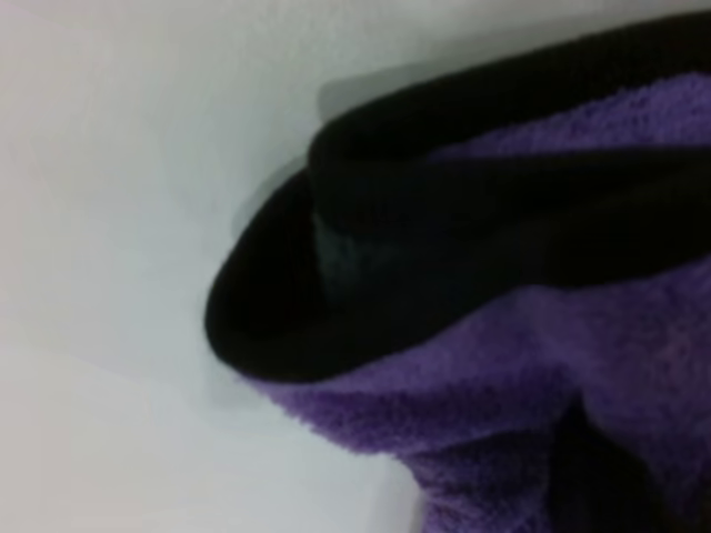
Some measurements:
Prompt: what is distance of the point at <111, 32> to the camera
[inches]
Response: 3.9 in.

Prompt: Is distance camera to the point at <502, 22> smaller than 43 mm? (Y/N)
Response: N

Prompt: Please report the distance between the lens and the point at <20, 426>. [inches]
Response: Estimated at 5.4 in.

